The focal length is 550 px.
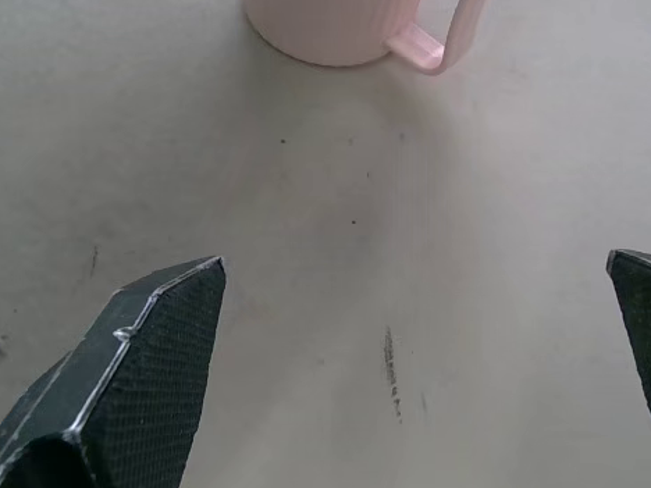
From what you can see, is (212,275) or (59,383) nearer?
(59,383)

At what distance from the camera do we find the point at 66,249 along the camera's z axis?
176 mm

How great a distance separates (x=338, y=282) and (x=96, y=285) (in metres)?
0.074

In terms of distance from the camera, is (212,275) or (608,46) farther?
(608,46)

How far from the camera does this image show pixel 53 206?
182mm

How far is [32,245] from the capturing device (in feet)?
0.579

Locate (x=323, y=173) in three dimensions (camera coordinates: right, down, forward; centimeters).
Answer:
(-0.1, -2.5, 19.3)

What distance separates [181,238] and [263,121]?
0.053 m

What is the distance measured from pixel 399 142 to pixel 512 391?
9.4 cm

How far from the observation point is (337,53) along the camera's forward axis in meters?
0.206

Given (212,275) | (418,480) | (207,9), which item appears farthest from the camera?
(207,9)

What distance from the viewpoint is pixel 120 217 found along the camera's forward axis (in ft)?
0.596

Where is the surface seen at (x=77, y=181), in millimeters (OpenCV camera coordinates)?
(-82, -21, 186)

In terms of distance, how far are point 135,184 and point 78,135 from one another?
0.029m

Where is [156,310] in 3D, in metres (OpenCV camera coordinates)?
(-0.023, 0.009, 0.076)

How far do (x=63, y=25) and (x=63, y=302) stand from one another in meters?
0.111

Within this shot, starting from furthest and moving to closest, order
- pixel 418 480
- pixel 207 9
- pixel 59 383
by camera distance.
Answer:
pixel 207 9 → pixel 418 480 → pixel 59 383

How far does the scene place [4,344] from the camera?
164 mm

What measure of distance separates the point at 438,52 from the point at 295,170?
0.248 ft

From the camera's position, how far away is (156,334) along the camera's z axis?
0.247 ft

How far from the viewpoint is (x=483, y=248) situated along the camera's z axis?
0.607 ft

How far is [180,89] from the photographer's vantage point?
203 mm

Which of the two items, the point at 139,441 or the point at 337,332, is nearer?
the point at 139,441
